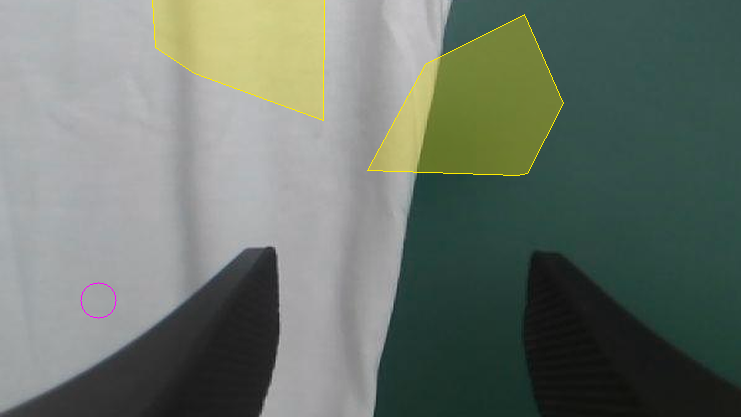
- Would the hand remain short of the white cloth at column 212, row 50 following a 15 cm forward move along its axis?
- nope
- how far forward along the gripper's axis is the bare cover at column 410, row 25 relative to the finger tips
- 11 cm
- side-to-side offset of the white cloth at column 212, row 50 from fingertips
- 6 cm to the left
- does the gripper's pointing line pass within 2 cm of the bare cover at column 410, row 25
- nope
